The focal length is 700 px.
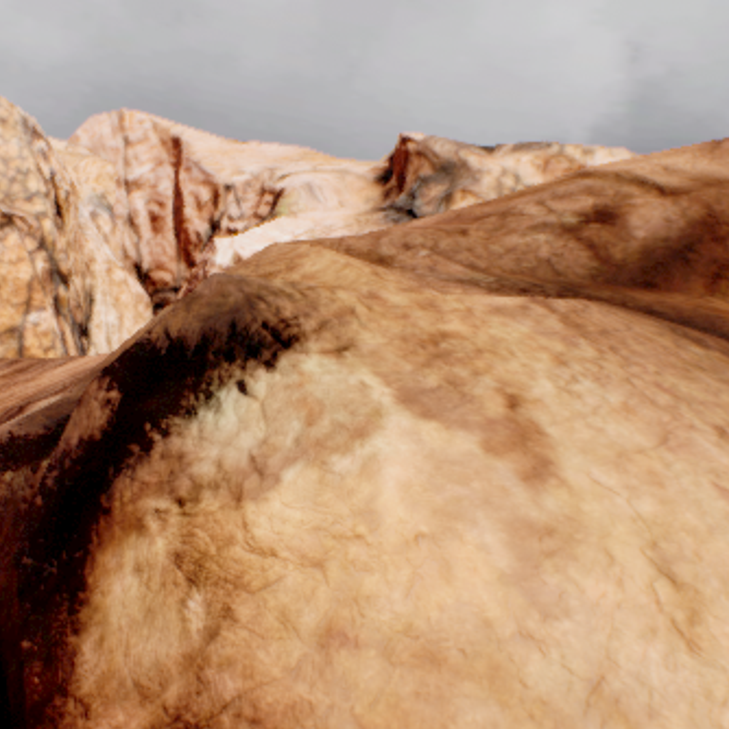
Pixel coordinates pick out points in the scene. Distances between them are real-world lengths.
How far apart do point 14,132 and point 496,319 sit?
34671 millimetres

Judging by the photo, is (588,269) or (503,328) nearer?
(503,328)

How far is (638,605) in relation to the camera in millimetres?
1601

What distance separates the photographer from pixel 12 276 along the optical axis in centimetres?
2885

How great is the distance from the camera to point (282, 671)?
1.47 m

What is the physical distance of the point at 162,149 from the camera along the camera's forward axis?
47216mm

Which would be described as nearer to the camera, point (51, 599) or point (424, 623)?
point (424, 623)

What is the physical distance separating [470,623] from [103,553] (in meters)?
1.07

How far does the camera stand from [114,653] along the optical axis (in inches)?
66.4

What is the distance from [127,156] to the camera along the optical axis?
47785 mm

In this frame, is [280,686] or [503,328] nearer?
[280,686]

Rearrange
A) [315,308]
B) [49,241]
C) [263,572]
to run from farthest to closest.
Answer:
[49,241] > [315,308] > [263,572]

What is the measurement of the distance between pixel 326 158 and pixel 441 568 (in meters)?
47.1

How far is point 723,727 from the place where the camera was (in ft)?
4.57

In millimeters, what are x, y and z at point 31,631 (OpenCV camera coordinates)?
(-1019, 820, 1965)

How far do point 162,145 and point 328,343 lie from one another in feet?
162

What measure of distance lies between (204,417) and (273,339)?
13.5 inches

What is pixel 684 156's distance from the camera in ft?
21.1

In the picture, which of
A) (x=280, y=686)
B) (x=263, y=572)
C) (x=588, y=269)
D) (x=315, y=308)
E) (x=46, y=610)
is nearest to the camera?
(x=280, y=686)

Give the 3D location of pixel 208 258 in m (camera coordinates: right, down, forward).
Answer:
(-8.27, -5.49, 36.03)

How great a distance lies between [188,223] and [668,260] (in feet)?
137

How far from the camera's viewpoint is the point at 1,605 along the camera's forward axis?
3349 mm

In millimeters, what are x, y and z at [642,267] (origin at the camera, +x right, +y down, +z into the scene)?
(1780, -620, 4995)
